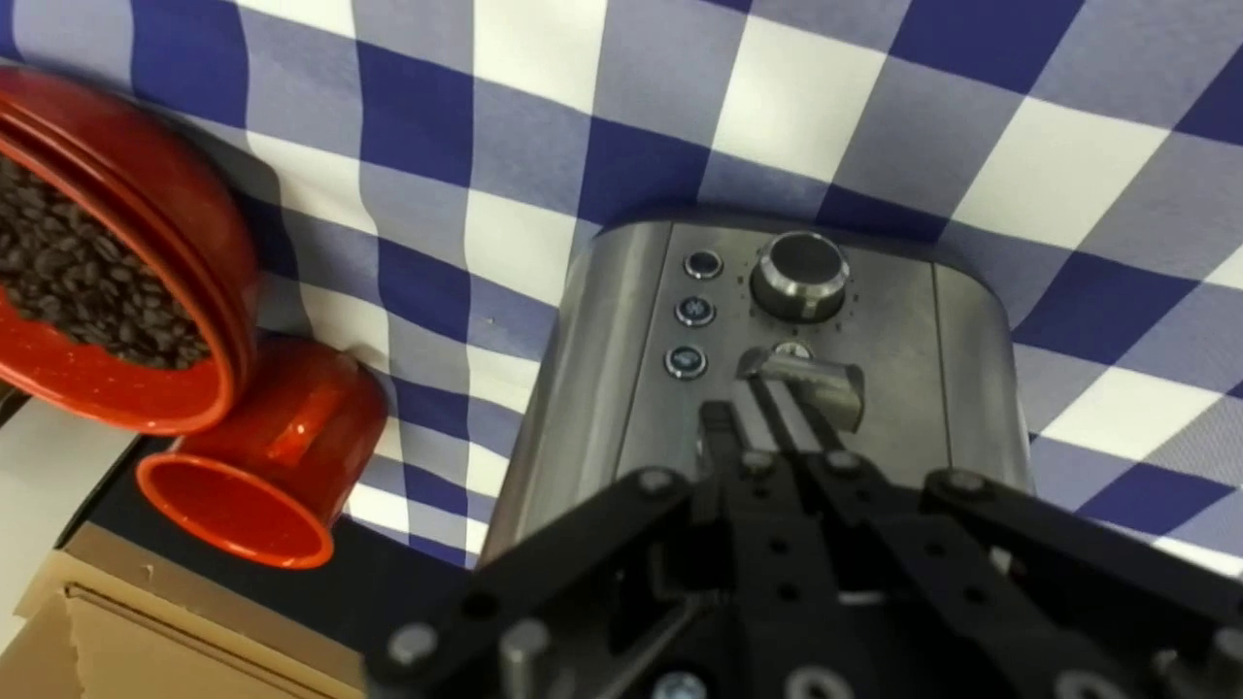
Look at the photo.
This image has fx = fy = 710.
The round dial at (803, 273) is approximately 0.027 meters in width.
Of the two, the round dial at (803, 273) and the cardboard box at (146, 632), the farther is the cardboard box.
